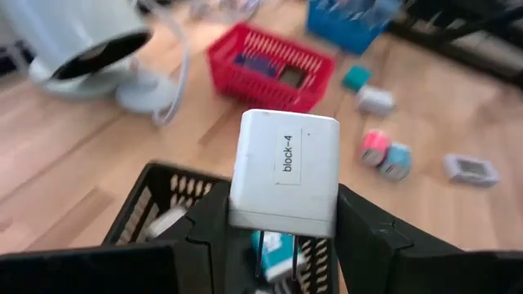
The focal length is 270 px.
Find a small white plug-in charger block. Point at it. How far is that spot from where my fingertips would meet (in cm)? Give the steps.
Where the fingertips would meet: pixel (288, 195), depth ≈ 11.0 cm
Small white plug-in charger block: pixel (283, 188), depth ≈ 8.8 cm
Ahead = object depth − fingertip depth = 8.8 − 11.0 = -2.2 cm
Right of the fingertips ≈ -0.3 cm
Down from the fingertips ≈ -0.6 cm
Straight-line distance = √(ahead² + right² + down²) = √((-2.2)² + (-0.3)² + (-0.6)²) = 2.3 cm
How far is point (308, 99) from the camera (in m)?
0.307
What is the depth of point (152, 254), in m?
0.036
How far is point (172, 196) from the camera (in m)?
0.228
